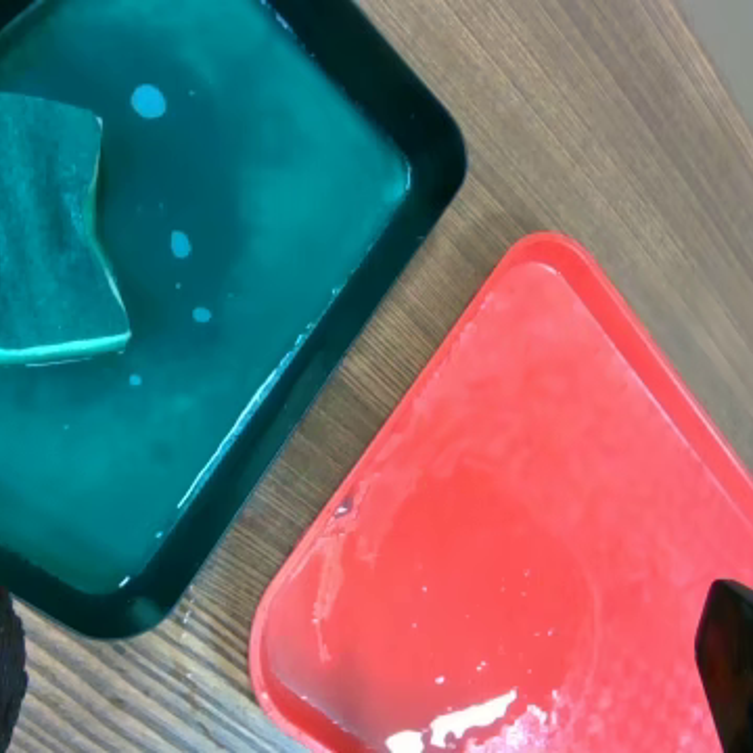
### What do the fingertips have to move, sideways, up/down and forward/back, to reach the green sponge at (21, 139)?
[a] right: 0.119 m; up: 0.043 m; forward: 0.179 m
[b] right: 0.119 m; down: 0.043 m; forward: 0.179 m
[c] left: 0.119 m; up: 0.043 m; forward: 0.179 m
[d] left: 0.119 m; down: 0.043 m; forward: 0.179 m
[c]

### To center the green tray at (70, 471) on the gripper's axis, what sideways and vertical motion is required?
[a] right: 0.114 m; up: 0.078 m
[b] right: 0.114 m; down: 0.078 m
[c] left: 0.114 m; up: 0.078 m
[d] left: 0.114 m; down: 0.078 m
[d]

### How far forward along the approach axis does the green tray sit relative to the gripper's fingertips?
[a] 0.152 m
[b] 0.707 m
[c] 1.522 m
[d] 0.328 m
[a]

